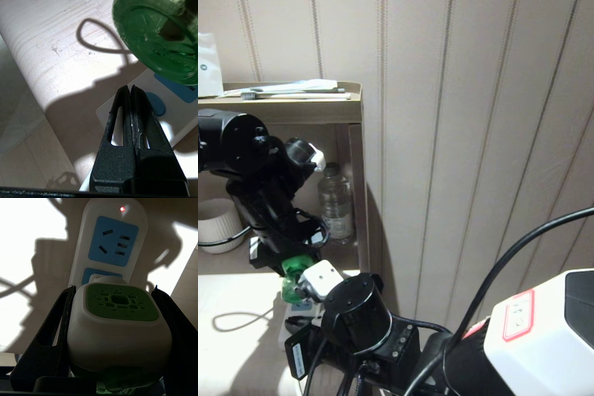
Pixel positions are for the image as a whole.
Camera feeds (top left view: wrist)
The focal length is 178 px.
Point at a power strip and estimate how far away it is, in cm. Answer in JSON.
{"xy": [185, 110], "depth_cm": 12.7}
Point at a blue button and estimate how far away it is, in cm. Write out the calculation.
Location: (156, 103)
Endpoints: (152, 92), (162, 114)
Apparent size = √((162 − 152)² + (114 − 92)²) = 24 px
Actual size ≈ 1.8 cm
Distance = focal length × actual size / apparent size = 178 × 1.8 / 24 = 13.4 cm
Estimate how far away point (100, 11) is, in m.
0.228
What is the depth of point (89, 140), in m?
0.169
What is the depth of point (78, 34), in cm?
22.2
